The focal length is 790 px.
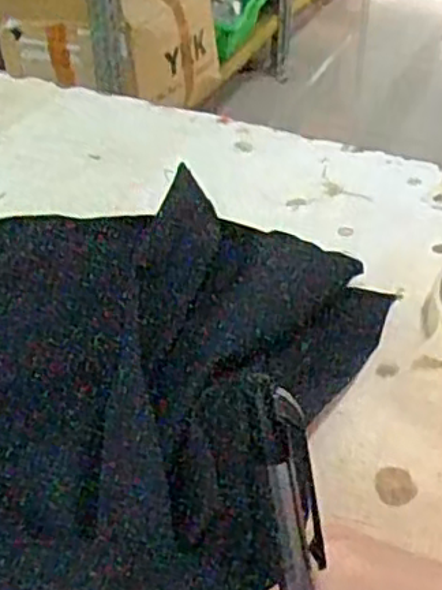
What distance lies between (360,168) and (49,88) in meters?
0.258

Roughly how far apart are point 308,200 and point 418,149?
197.5 cm

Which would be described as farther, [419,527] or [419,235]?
[419,235]

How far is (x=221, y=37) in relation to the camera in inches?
72.57

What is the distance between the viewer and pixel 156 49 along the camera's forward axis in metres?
1.592

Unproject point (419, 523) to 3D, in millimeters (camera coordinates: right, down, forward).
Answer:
(80, 92, 314)

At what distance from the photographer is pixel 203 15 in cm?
174.5

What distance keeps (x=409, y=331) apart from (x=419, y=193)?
0.443 ft

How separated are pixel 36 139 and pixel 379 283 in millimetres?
272

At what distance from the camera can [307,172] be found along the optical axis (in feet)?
1.712

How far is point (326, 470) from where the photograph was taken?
0.334 m

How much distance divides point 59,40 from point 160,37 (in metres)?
0.194

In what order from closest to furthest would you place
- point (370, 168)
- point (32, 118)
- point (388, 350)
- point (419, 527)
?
point (419, 527) → point (388, 350) → point (370, 168) → point (32, 118)

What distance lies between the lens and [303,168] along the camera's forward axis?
0.527m

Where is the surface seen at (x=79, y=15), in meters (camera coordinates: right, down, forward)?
(-0.273, -0.543, 1.572)

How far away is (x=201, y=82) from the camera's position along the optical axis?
1723 mm

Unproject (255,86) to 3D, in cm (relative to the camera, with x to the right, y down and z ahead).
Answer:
(10.0, -59.1, 225.6)

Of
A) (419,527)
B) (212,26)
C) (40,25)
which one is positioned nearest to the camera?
(419,527)

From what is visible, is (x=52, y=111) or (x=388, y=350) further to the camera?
(x=52, y=111)

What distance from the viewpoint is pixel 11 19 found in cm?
159.4

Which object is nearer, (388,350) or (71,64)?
(388,350)

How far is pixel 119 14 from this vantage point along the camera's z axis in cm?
151.6

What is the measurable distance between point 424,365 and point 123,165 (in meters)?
0.251
